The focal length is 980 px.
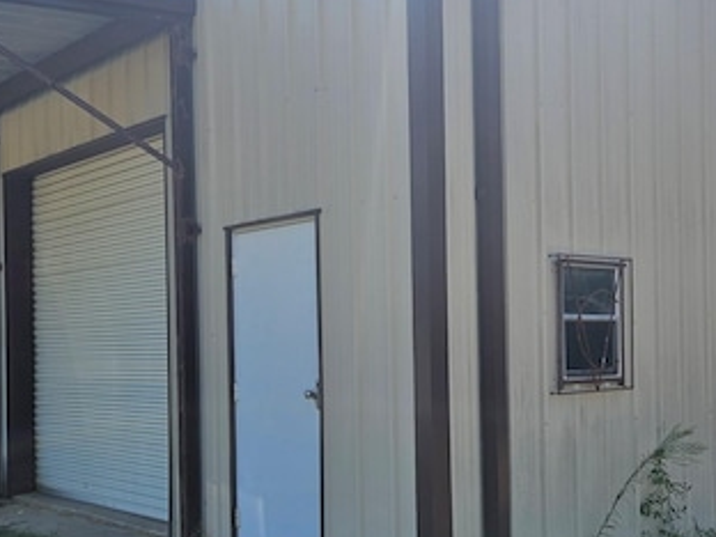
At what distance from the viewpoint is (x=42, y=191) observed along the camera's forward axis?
30.9 feet

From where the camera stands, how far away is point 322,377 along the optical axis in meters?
5.71

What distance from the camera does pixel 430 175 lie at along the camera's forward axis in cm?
509

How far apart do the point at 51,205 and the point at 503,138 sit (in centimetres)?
526

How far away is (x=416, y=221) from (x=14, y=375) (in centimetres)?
569

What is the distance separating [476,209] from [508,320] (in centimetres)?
64

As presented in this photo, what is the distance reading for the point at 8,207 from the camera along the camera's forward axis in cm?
947

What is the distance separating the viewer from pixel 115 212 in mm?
8325

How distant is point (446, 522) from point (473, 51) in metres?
2.51

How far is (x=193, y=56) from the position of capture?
689cm

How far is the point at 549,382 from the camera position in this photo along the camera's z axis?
5.62 m

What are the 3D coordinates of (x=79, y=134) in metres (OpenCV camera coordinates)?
(-2.33, -1.11, 8.41)

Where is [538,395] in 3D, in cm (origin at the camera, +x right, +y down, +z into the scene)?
(103, 73, 554)

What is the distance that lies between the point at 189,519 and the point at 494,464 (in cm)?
249

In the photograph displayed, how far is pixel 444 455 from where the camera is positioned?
4.95 m

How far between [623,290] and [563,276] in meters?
0.62

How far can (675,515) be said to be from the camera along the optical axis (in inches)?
252

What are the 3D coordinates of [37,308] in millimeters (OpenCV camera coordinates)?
(-3060, 397, 9496)
